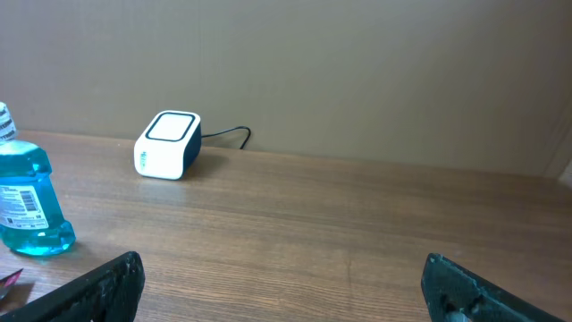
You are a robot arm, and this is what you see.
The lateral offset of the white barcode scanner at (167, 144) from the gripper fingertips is 20.0 centimeters to the left.
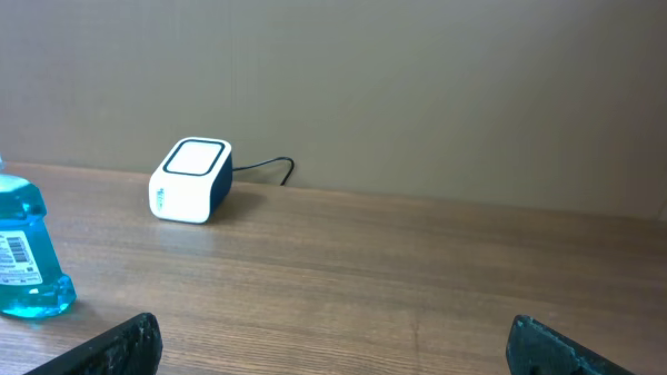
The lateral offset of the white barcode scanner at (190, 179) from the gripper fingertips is 20.0 centimeters to the left.
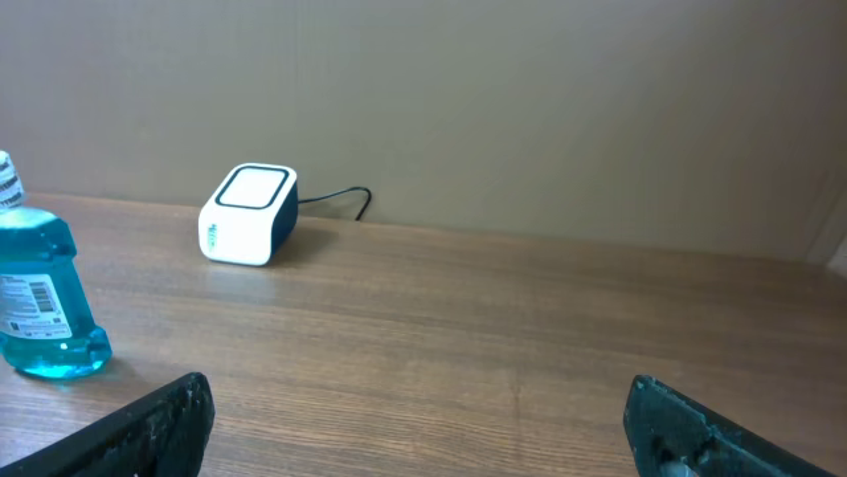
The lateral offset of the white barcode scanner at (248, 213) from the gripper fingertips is 20.0 centimeters to the left.
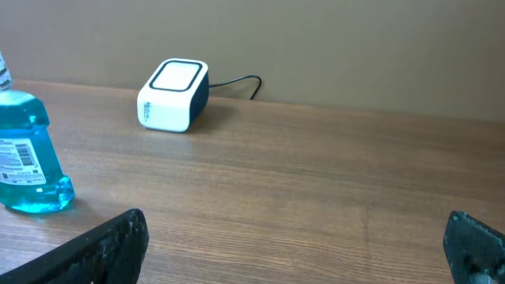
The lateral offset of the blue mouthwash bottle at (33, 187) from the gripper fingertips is 27.5 centimeters to the left.
